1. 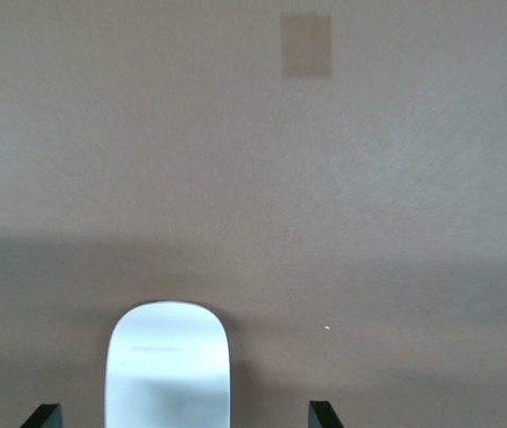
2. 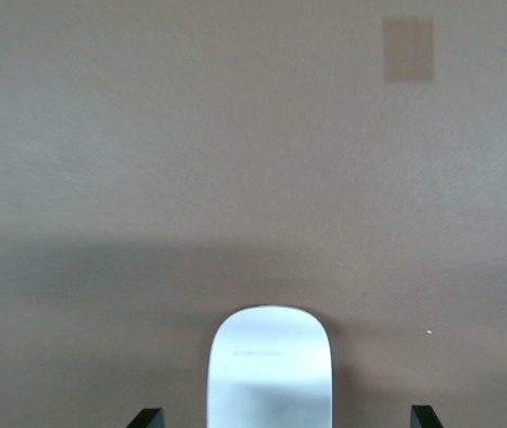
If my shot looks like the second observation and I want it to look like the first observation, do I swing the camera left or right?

right

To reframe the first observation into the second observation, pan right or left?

left

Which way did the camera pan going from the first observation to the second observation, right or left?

left

